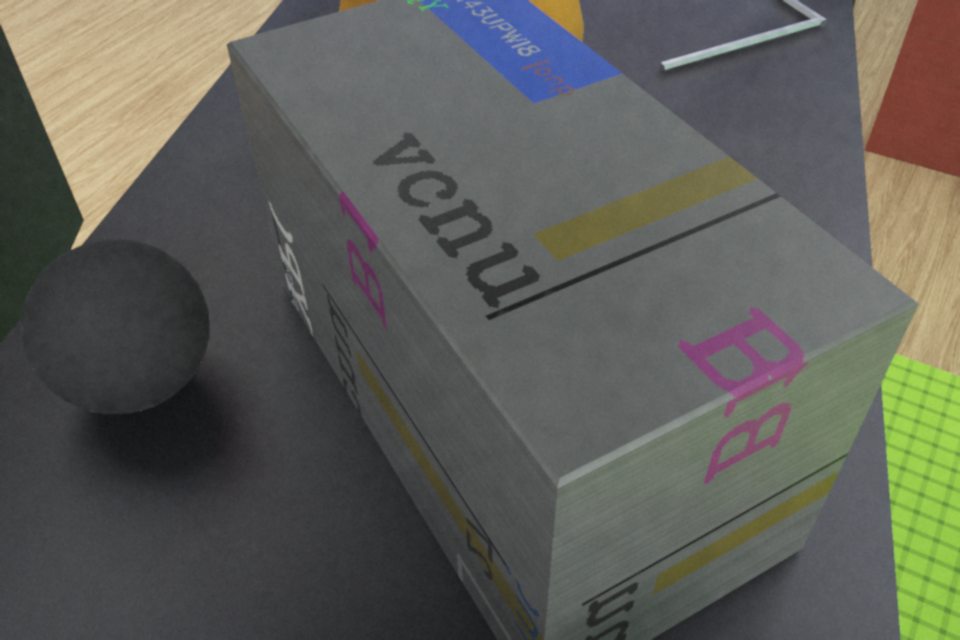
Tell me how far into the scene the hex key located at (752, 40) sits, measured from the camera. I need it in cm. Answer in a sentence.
From where the picture was taken, the hex key located at (752, 40) is about 32.5 cm away.
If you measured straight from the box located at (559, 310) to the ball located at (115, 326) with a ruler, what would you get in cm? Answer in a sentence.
Measured point to point, the box located at (559, 310) and the ball located at (115, 326) are 10.3 cm apart.
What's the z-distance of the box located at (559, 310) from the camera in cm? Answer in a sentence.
Looking through the camera, the box located at (559, 310) is about 13.5 cm away.
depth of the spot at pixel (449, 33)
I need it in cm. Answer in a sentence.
The spot at pixel (449, 33) is at a depth of 19.1 cm.
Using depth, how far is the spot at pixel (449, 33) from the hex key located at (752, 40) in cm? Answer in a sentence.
The spot at pixel (449, 33) and the hex key located at (752, 40) are 17.4 cm apart.
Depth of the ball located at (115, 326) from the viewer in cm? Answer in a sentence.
The ball located at (115, 326) has a depth from the camera of 18.9 cm.
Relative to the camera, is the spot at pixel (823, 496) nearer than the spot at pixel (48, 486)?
Yes
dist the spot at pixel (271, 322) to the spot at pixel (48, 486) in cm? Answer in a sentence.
The spot at pixel (271, 322) and the spot at pixel (48, 486) are 6.5 cm apart.
